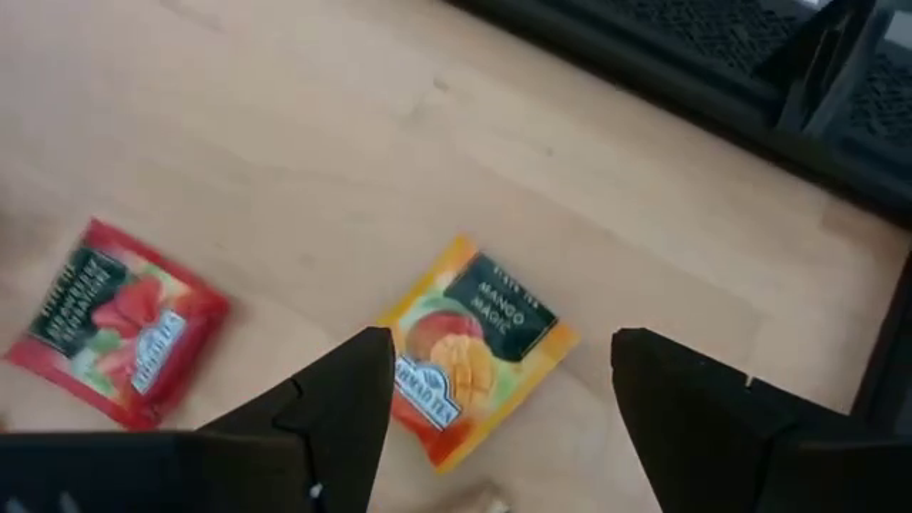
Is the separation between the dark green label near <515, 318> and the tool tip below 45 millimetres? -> no
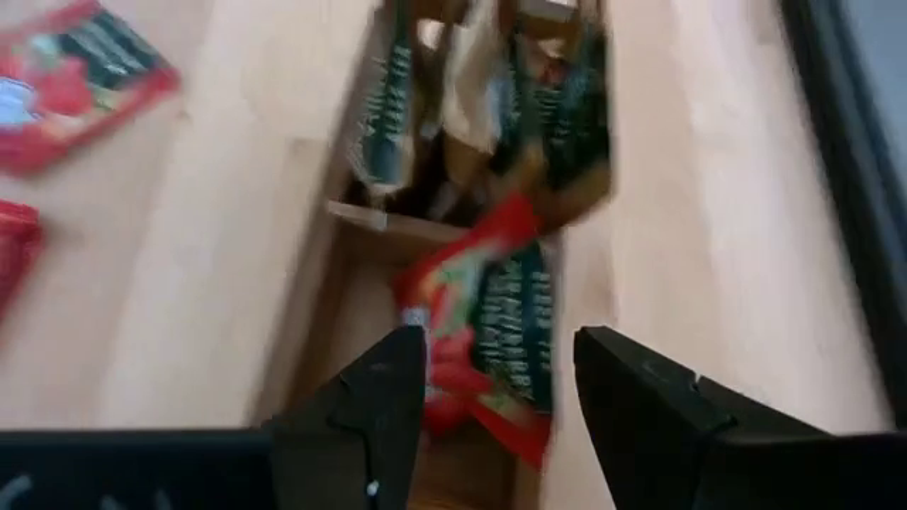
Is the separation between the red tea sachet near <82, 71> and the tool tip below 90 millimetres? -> no
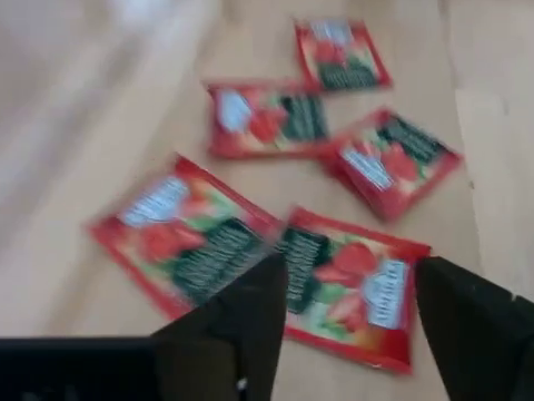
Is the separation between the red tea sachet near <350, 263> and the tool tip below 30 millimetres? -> no
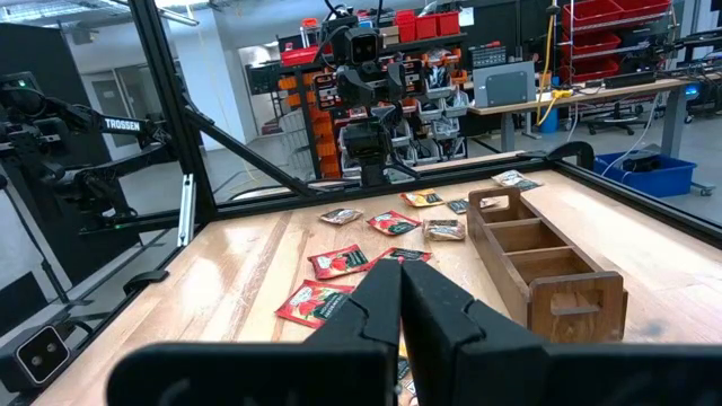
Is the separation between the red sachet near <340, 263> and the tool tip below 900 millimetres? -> yes
